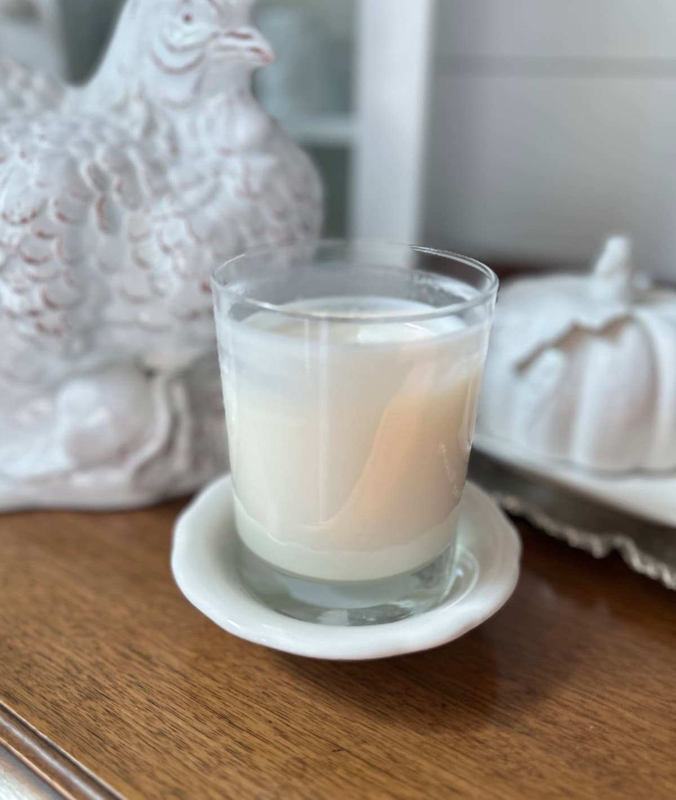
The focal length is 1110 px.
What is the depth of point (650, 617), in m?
0.381
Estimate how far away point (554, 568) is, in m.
0.407
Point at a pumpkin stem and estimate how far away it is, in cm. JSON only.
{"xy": [614, 271], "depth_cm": 43.4}
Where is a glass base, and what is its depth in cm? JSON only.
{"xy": [348, 593], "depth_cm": 34.3}
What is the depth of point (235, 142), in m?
0.397
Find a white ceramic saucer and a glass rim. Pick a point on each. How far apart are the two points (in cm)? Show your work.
White ceramic saucer: pixel (341, 643), depth: about 31.6 cm
Glass rim: pixel (364, 317), depth: about 31.7 cm
Difference across the image: about 9.3 cm
Depth difference = 31.7 - 31.6 = 0.1 cm
Straight-line distance = sqrt(difference across the image^2 + depth difference^2) = sqrt(9.3^2 + 0.1^2) = 9.3 cm
